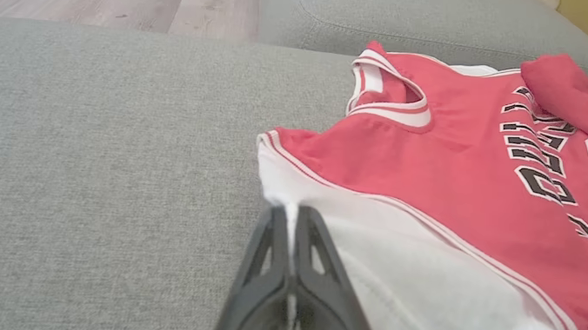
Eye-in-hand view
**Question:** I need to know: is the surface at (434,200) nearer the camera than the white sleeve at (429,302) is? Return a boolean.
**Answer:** false

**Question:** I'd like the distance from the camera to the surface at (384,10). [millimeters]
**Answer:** I'd say 630mm.

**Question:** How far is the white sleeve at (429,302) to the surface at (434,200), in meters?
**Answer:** roughly 0.089m

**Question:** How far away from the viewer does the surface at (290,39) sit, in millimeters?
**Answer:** That's 637mm.

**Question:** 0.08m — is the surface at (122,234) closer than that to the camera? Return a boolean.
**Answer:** false

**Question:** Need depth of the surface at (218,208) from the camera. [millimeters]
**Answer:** Approximately 211mm.

